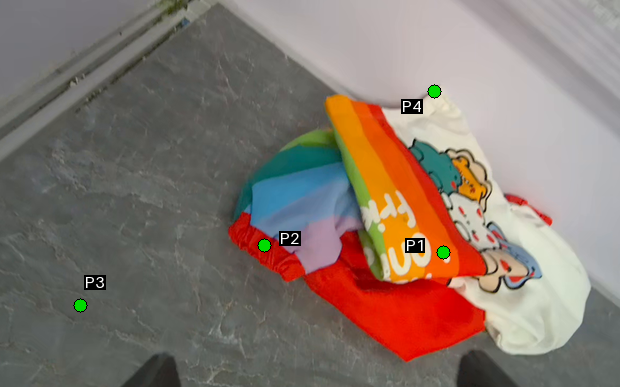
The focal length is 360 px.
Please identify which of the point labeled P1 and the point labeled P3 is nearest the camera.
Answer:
point labeled P3
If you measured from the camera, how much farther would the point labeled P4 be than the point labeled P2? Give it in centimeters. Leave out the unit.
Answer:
15.5
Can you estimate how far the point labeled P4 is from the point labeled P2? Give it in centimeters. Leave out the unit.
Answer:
30.8
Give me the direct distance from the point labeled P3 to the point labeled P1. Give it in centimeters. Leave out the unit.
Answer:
30.5
